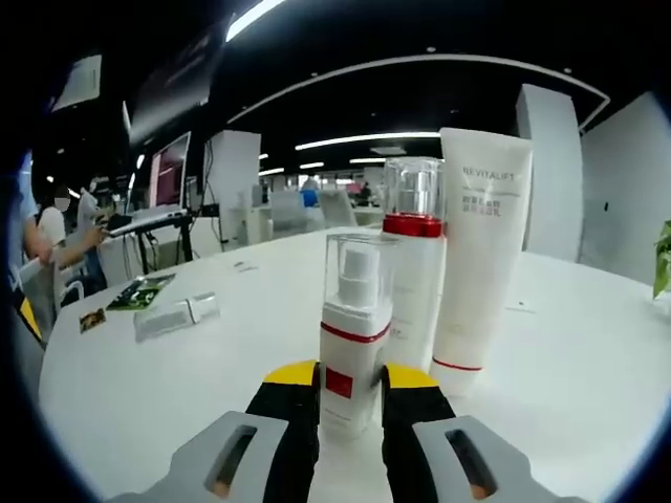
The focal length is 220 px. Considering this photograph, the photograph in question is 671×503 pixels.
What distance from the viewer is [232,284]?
1.143 feet

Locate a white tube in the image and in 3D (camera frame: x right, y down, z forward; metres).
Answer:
(477, 262), at (0.071, 0.000, 0.109)

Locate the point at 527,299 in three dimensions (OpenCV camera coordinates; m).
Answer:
(0.317, 0.065, 0.298)

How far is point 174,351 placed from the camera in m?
0.164

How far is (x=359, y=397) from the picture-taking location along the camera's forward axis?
0.092 m

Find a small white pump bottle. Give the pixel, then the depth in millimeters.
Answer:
(351,351), 89 millimeters

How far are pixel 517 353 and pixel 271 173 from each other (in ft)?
18.181

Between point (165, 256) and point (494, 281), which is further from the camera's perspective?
point (165, 256)

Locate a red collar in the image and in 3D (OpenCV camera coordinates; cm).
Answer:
(413, 225), at (3.7, -2.1, 12.4)

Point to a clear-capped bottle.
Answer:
(176, 314)

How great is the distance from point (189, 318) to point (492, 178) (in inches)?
12.36

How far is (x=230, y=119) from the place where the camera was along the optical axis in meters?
3.198

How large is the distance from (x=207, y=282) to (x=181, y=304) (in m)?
0.157

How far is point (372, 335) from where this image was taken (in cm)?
8.8

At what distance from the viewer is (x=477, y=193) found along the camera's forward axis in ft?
0.331

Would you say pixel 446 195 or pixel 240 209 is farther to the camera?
pixel 240 209

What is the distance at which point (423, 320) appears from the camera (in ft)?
0.444

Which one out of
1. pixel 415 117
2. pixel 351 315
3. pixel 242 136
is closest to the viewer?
pixel 351 315

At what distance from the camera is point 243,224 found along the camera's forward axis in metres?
3.646

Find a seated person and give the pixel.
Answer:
[79,248]

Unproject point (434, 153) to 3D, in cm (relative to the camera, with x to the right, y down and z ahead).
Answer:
(194.1, -251.8, 439.1)

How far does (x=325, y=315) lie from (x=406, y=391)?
0.047 metres
